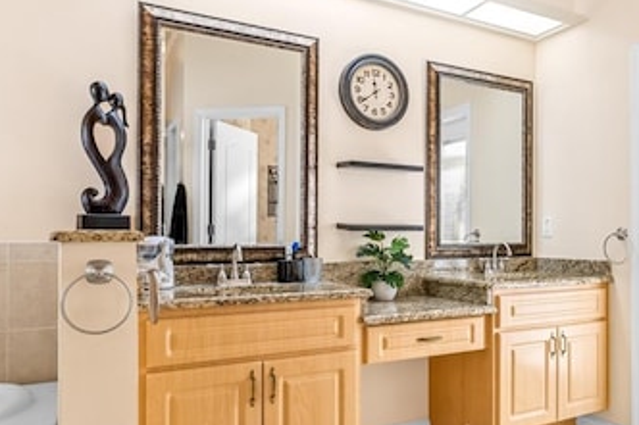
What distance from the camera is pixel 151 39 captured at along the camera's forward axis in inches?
93.8

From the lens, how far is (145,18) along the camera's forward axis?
7.82 feet

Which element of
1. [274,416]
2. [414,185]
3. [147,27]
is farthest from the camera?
[414,185]

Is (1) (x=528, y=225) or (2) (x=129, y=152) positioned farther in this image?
(1) (x=528, y=225)

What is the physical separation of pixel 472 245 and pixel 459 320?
701 mm

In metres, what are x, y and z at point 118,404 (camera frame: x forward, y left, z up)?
(1.58, 0.54, -0.54)

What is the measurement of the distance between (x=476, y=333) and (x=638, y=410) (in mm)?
982

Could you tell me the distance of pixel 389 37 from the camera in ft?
9.32

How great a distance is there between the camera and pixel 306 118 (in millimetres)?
2622

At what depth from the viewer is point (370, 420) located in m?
2.68

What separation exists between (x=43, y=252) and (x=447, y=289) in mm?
1762

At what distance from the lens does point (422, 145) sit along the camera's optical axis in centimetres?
289

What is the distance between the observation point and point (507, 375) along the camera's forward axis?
2404 millimetres

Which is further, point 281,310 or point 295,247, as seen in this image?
point 295,247

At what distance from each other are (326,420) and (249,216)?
3.22ft

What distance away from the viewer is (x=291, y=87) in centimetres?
263

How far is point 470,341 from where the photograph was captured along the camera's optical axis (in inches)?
93.5

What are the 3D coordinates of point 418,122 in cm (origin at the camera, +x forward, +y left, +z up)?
(289, -57, 50)

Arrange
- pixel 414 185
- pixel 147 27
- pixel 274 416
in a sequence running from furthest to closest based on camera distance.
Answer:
pixel 414 185
pixel 147 27
pixel 274 416

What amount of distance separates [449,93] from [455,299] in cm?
118

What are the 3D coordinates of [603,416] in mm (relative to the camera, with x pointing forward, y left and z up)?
(2627, -1556, -1118)

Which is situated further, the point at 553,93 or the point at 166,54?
the point at 553,93

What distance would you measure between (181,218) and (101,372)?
94 centimetres
